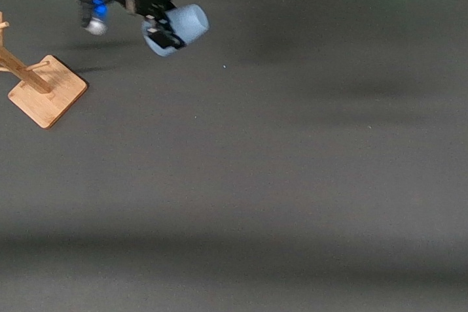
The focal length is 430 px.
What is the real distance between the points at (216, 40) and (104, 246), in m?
0.598
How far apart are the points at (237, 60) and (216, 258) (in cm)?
50.6
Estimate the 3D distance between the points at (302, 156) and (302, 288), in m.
0.302
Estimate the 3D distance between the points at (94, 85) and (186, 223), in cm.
44.6
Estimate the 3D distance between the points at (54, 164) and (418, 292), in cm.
91.0
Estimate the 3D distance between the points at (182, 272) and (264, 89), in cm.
48.9
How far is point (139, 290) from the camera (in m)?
0.966
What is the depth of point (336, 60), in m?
1.145
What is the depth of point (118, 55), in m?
1.176
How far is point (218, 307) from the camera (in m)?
0.948
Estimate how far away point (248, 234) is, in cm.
100.0
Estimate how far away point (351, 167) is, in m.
1.041
